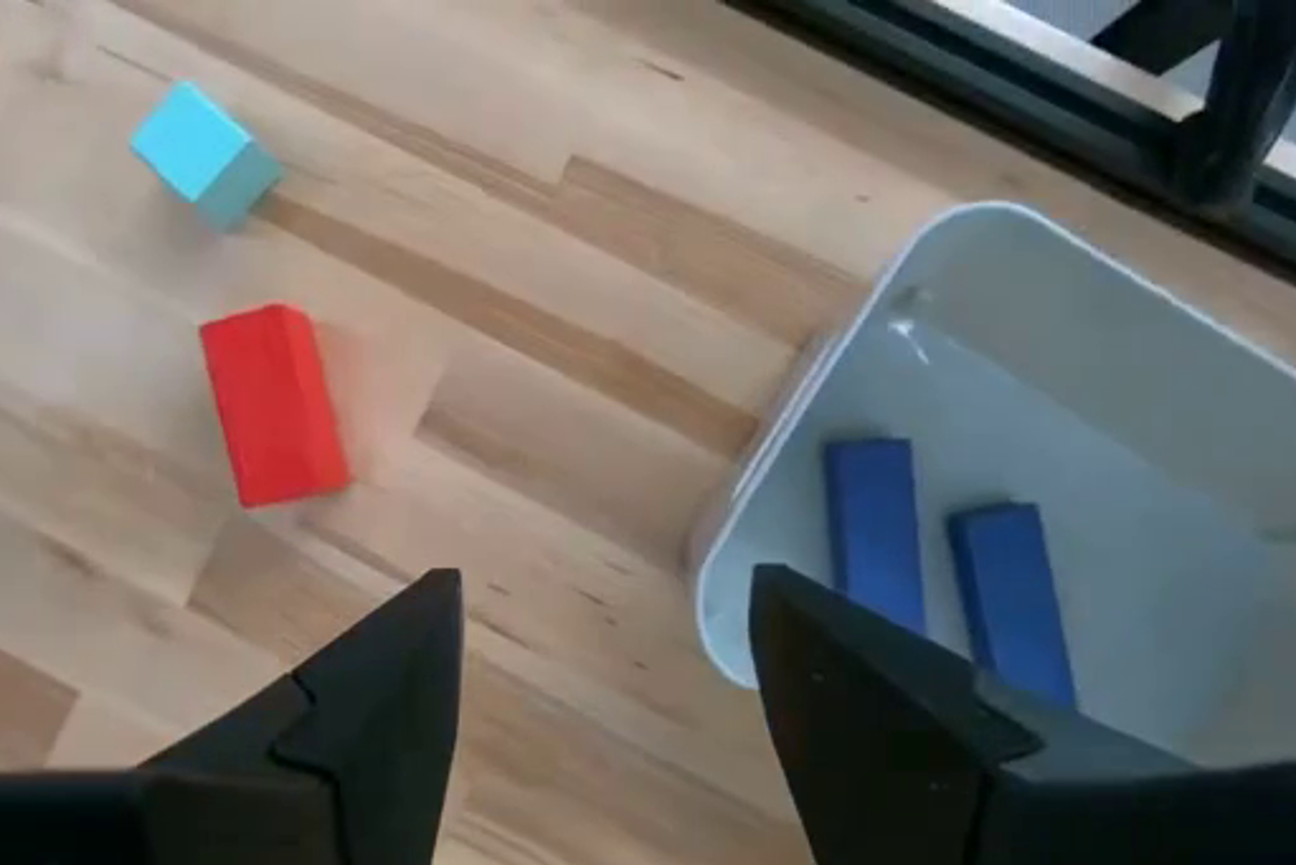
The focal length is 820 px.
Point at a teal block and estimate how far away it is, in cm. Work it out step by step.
Location: (206, 148)
Edges: (172, 192), (236, 120)
Size in the image = √((236 − 172)² + (192 − 120)²) = 96 px
True size ≈ 3.1 cm
Distance = focal length × true size / size in the image = 820 × 3.1 / 96 = 26.5 cm
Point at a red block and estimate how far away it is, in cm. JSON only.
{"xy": [275, 402], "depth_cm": 25.9}
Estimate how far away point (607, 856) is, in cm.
28.5
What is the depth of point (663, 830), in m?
0.28
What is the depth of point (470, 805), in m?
0.29
